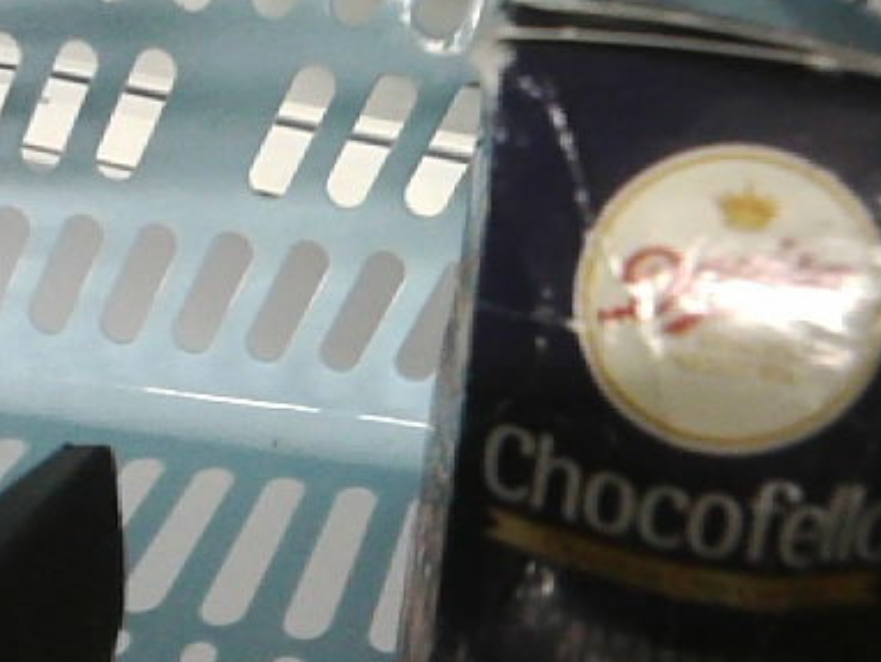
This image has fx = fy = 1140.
Query: left or right of the gripper, the cookies at pixel <736, 483>?
Result: right
